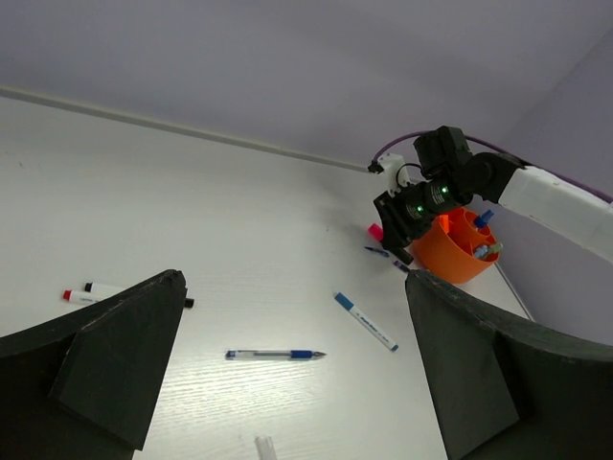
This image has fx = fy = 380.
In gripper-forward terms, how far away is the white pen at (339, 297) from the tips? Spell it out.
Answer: Twenty-one centimetres.
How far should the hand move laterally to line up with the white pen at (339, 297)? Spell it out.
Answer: Five centimetres right.
